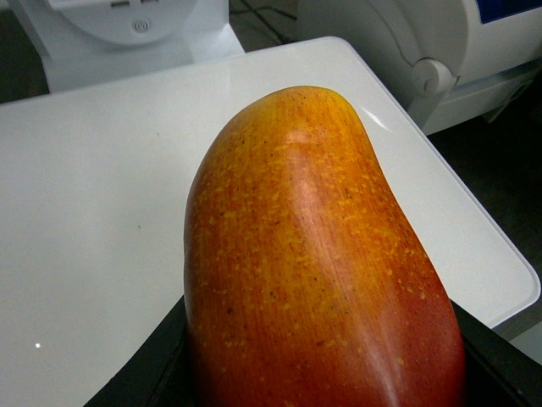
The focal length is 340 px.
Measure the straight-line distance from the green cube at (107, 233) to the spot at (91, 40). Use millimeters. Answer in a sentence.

I can't tell, because I don't see any green cube.

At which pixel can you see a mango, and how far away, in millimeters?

(313, 270), 62 mm

